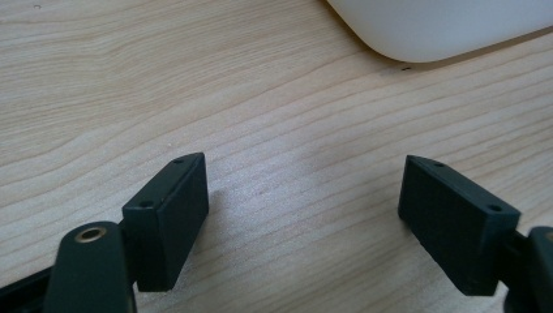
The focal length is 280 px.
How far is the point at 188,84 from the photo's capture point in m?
0.136

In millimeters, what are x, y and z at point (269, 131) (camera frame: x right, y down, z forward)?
(-3, -11, 125)

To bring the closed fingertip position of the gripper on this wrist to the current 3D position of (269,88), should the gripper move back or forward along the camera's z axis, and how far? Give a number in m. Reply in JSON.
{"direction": "forward", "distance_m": 0.022}

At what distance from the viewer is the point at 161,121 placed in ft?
0.414

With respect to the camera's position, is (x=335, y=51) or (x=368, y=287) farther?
(x=335, y=51)

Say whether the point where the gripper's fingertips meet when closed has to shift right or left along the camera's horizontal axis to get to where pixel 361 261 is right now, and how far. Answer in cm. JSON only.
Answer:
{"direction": "right", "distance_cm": 2.1}

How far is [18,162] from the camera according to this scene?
11.6cm

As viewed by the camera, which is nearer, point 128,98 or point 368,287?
point 368,287

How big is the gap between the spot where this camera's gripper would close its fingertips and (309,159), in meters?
0.009

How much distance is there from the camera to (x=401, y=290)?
0.097 m

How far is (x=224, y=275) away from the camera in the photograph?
0.323 ft

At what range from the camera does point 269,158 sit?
11.9 centimetres

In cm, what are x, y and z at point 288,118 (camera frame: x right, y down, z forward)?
(0.5, -1.7, 12.8)

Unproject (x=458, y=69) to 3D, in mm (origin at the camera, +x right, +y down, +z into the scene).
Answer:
(93, -44, 143)

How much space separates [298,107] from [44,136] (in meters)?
0.112

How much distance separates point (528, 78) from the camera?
14.1 cm

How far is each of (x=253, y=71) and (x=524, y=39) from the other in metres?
0.149

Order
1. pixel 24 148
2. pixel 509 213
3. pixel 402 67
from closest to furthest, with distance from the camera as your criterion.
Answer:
pixel 509 213 < pixel 24 148 < pixel 402 67

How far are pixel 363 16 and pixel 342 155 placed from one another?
3.05 inches

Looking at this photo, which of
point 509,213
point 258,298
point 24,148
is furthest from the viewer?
point 24,148

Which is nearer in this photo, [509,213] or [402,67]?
[509,213]

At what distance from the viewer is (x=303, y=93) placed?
13.5 cm

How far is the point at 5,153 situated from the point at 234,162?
0.096 metres

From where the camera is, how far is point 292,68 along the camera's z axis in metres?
0.142

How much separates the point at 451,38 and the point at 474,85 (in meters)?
0.026

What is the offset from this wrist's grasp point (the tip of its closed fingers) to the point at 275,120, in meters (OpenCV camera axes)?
(-0.010, -0.024, 0.014)

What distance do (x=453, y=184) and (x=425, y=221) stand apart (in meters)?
0.014
